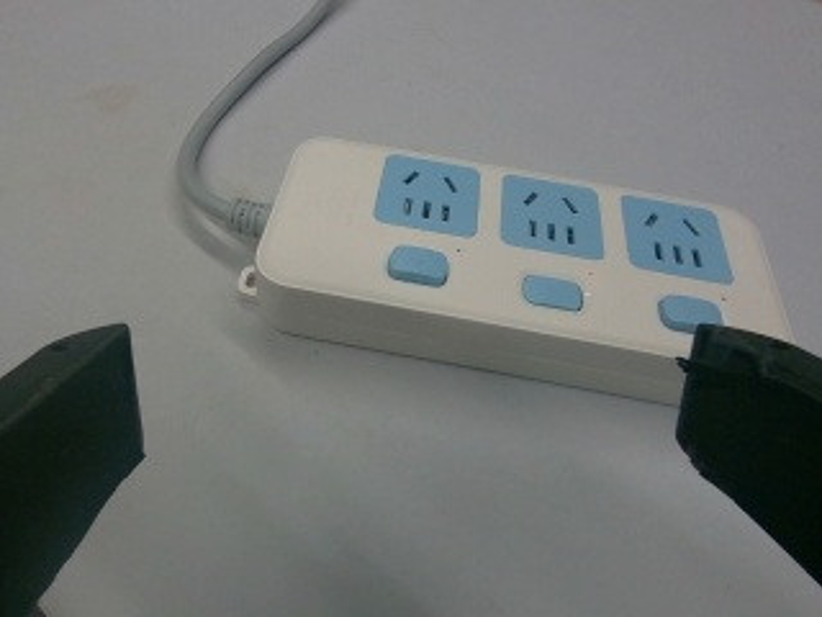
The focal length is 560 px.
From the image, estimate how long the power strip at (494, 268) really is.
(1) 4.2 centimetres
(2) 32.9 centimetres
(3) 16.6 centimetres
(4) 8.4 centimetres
3
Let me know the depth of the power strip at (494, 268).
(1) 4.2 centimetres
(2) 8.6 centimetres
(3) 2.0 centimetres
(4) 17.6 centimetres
4
